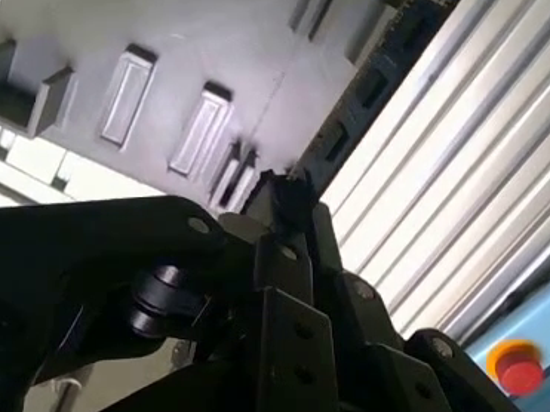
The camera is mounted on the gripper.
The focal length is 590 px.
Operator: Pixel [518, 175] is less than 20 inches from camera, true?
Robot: yes
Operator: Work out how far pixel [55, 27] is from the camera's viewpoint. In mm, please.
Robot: around 327 millimeters
